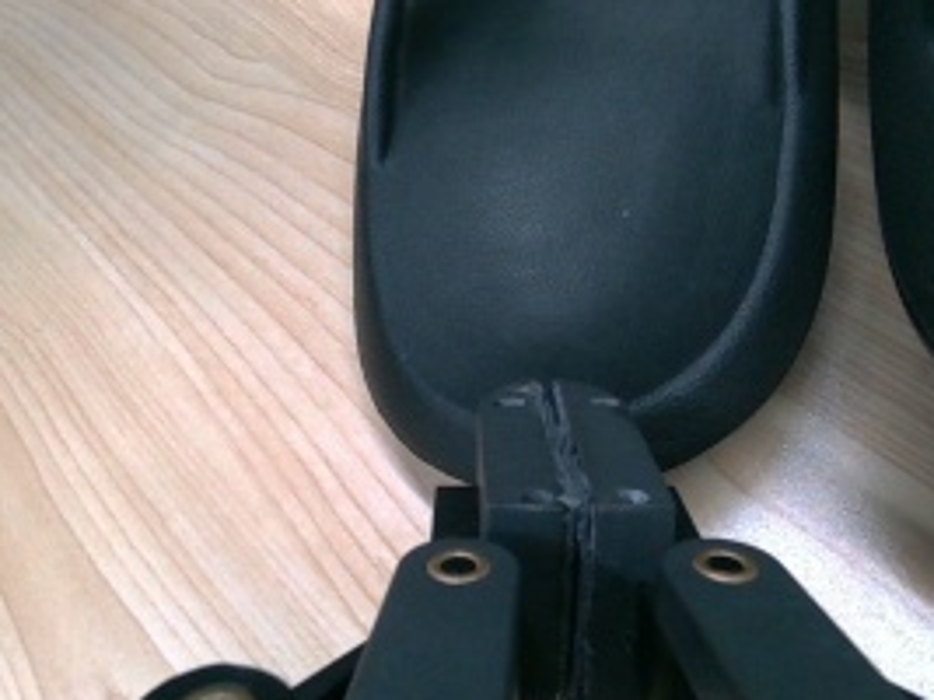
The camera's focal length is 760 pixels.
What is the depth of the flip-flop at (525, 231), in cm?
13.9
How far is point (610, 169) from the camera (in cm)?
13.6
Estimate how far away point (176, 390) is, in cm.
17.9
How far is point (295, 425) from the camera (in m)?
0.165
